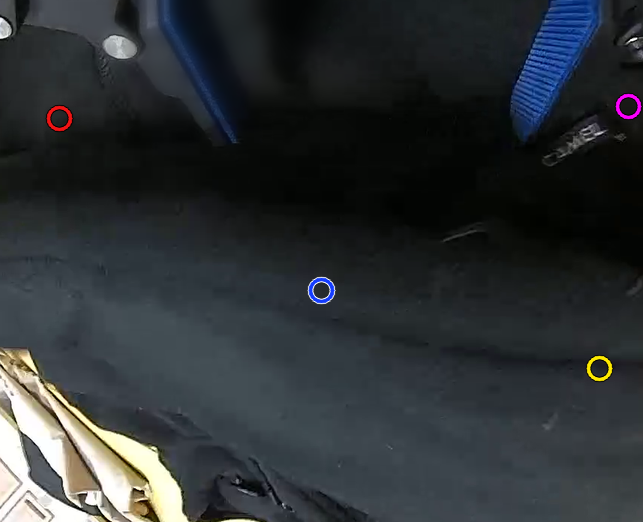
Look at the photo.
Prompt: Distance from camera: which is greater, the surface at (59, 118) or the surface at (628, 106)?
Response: surface at (59, 118)

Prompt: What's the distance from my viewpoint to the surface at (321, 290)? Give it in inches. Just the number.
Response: 3.8

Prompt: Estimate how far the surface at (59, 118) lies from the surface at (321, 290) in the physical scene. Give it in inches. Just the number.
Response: 7.2

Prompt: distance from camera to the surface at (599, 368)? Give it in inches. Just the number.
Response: 3.1

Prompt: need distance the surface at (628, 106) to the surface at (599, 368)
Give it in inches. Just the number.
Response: 2.5

